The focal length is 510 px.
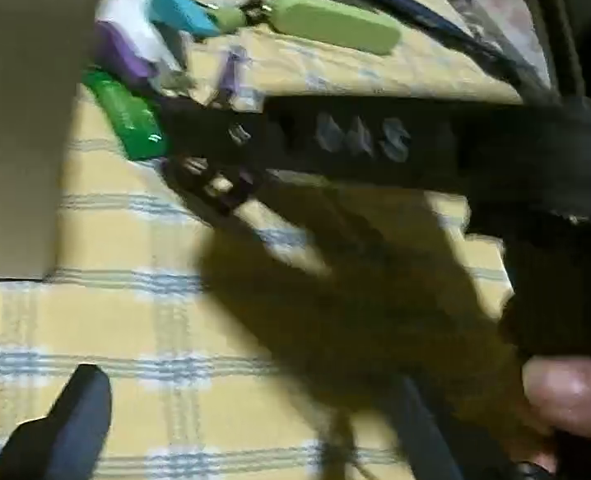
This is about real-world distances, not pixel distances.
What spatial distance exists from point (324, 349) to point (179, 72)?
137 millimetres

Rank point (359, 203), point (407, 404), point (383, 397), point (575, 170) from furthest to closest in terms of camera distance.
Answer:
point (359, 203)
point (383, 397)
point (407, 404)
point (575, 170)

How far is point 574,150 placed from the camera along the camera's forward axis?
0.07 meters

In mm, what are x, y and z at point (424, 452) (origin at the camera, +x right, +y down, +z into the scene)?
(28, 44, 98)

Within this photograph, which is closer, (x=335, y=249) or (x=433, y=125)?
(x=433, y=125)

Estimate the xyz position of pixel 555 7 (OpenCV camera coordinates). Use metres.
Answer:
(0.056, -0.048, 0.089)

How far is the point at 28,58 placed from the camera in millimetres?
80

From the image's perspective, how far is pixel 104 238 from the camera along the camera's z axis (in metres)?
0.16

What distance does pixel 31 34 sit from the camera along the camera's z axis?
0.248 ft

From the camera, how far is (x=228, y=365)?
15.2 cm

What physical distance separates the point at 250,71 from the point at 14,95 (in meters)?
0.18

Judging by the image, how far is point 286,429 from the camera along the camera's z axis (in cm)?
14.8

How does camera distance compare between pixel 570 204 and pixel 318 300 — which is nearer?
pixel 570 204

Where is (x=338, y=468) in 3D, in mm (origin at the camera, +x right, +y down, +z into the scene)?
(15, 71, 147)

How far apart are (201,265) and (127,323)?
0.114ft

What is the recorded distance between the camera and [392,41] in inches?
13.18

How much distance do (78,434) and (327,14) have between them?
27.6 cm

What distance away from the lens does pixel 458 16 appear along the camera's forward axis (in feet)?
1.68

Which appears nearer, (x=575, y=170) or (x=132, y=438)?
(x=575, y=170)

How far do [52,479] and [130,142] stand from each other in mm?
137

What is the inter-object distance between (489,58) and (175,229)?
38.9 centimetres

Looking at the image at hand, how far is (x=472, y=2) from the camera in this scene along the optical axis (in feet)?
1.73

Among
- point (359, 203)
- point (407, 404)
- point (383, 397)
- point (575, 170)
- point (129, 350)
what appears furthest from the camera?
point (359, 203)
